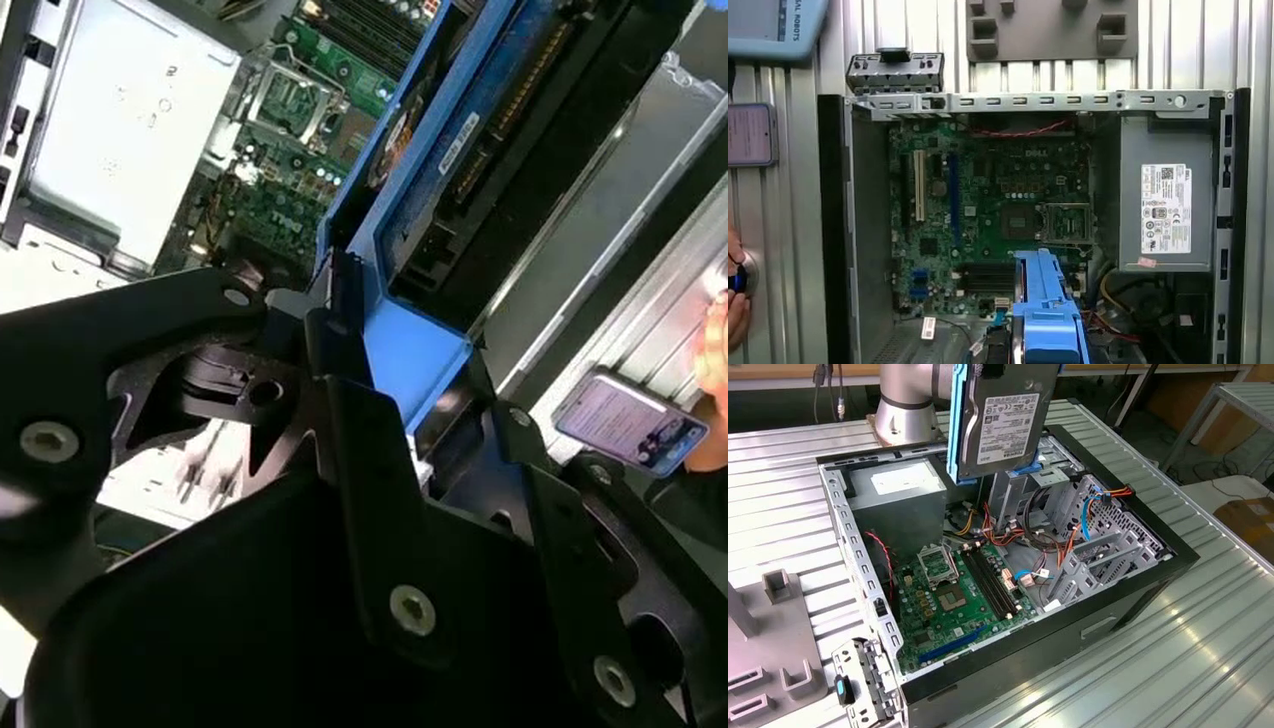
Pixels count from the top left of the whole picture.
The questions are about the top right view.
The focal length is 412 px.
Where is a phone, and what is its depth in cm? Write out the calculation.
Position in the image: (728, 134)
Opposite edges: (728, 105), (730, 166)
Size in pixels = sqrt((730 - 728)^2 + (166 - 105)^2) = 61 px
Actual size ≈ 7.7 cm
Distance = focal length * actual size / size in pixels = 412 * 7.7 / 61 = 52.0 cm
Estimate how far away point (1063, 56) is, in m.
0.497
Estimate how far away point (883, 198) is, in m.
0.473
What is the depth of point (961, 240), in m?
0.505
